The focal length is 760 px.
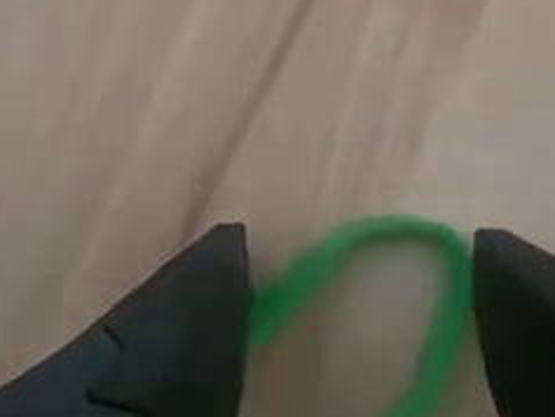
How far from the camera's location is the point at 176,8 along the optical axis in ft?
0.391

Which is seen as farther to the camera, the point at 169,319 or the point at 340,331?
the point at 340,331

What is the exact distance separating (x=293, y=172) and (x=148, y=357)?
0.051 m

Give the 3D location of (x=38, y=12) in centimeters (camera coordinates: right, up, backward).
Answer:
(-3.8, 3.1, -11.9)

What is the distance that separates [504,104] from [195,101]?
48 mm

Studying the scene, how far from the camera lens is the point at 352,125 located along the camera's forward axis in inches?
4.57

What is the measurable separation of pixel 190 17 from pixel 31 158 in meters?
0.033

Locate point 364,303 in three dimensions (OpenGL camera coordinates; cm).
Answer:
(1.3, -1.3, -11.2)

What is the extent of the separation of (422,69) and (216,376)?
0.190 ft

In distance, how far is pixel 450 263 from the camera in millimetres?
113

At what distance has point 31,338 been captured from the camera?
0.364 ft

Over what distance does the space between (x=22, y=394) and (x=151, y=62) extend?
0.217 feet

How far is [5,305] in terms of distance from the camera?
0.112m

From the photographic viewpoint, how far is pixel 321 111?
4.58 inches

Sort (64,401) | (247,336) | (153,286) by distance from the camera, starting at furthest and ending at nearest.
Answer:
(247,336) > (153,286) > (64,401)

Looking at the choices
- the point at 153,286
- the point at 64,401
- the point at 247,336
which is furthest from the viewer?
the point at 247,336

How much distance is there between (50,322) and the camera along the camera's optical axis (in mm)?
111

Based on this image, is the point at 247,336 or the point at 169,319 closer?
the point at 169,319

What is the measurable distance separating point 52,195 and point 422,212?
0.055 metres

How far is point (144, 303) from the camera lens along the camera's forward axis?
3.20 inches

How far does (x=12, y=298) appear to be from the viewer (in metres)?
0.112

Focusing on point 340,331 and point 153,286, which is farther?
point 340,331

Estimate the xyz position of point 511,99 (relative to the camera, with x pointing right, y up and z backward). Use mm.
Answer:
(37, 17, -117)
